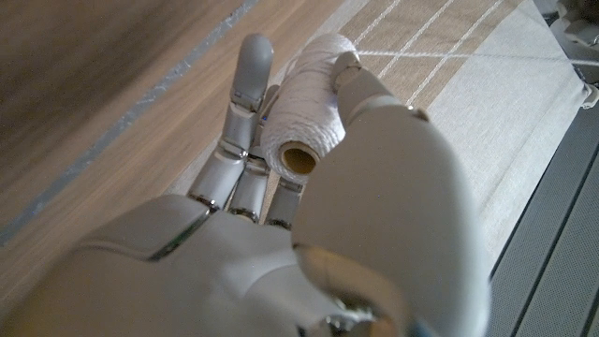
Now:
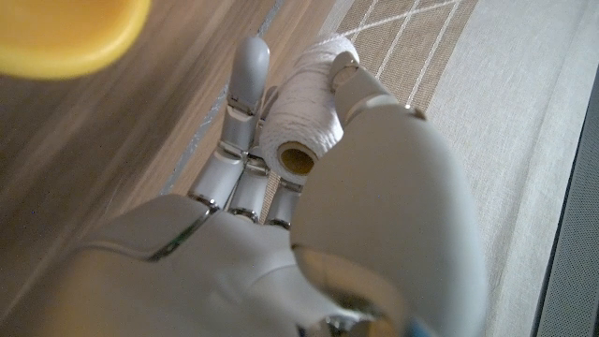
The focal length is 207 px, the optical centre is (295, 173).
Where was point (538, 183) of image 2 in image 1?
[481, 237]
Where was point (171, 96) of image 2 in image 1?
[89, 64]
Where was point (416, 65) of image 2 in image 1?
[404, 94]
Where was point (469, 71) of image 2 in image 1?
[450, 115]
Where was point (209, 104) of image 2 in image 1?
[154, 80]
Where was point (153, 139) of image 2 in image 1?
[58, 108]
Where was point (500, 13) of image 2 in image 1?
[492, 68]
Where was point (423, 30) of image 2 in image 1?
[420, 62]
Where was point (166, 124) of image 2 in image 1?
[80, 93]
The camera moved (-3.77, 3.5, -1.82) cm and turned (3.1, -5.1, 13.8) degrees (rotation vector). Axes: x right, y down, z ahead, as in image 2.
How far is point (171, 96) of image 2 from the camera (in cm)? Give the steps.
Same point in image 1: (89, 64)
Lens distortion: small, but non-square pixels can throw off triangulation
Estimated depth: about 18.6 cm
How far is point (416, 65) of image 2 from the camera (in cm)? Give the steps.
Same point in image 1: (404, 94)
Lens distortion: small, but non-square pixels can throw off triangulation
Estimated depth: about 58.1 cm
